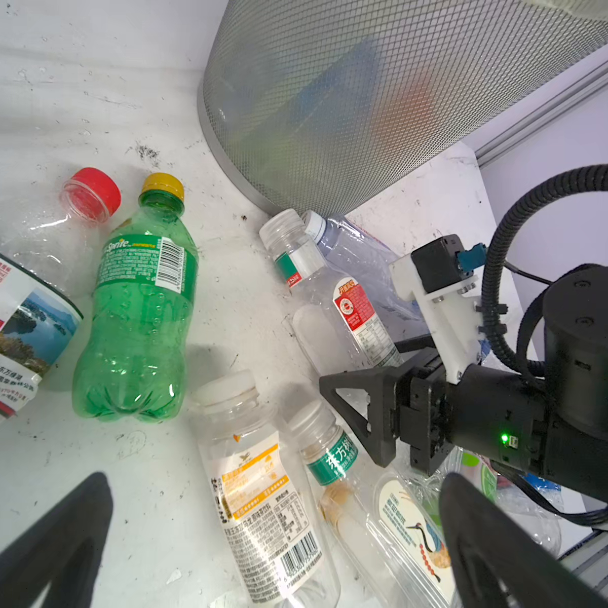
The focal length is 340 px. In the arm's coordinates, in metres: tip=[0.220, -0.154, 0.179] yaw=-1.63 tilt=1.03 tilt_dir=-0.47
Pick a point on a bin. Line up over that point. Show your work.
Bin: at (380, 105)
Where the gripper would land: (131, 484)
Offset right in the picture: about 0.089 m
Offset up in the picture: about 0.217 m
Picture right, in the arm's axes = (cos(yaw), sin(yaw)) = (cos(-1.63), sin(-1.63)) = (-0.059, -0.998)
Picture up, in the arm's axes = (-sin(yaw), cos(yaw)) = (0.998, -0.059)
Move = offset right * picture right + offset up * picture up = 0.089 * (-0.059, -0.998) + 0.217 * (0.998, -0.059) = (0.211, -0.102) m
Target = tip + move = (0.220, -0.154) + (0.211, -0.102) = (0.431, -0.256) m
Distance to move = sqrt(0.211^2 + (-0.102)^2) = 0.234 m
Lined up already (within 0.02 m)? 0.234 >= 0.02, so no
